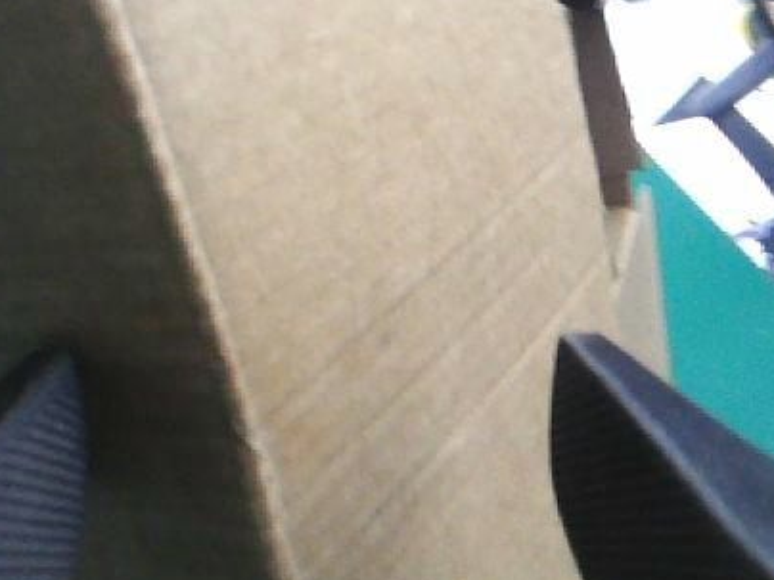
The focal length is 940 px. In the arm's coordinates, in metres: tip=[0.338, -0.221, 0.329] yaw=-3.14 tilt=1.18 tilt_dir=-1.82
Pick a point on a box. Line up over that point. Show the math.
Box: pixel (154, 60)
Going straight down, the gripper lands at: (307, 419)
Gap right in the image ≈ -0.036 m
Gap up in the image ≈ 0.021 m
Image right, in the arm's axes = (cos(yaw), sin(yaw)) = (cos(-3.14), sin(-3.14)) = (-1.000, -0.002)
Image up, in the arm's axes = (-sin(yaw), cos(yaw)) = (0.002, -1.000)
Move = gap right × image right + gap up × image up = -0.036 × (-1.000, -0.002) + 0.021 × (0.002, -1.000) = (0.036, -0.021) m
New position = tip + move = (0.338, -0.221) + (0.036, -0.021) = (0.374, -0.242) m
Length of the move = √(0.036² + (-0.021)²) = 0.042 m
Lined up to begin with (within 0.02 m)? 0.042 ≥ 0.02, so no
